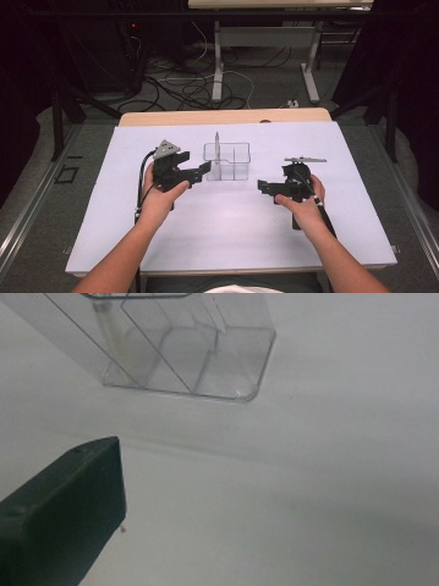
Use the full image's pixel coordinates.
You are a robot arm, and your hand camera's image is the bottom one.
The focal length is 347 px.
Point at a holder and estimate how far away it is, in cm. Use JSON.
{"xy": [177, 341], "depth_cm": 17.1}
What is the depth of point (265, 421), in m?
0.205
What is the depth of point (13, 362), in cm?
30.9
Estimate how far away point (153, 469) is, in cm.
21.3
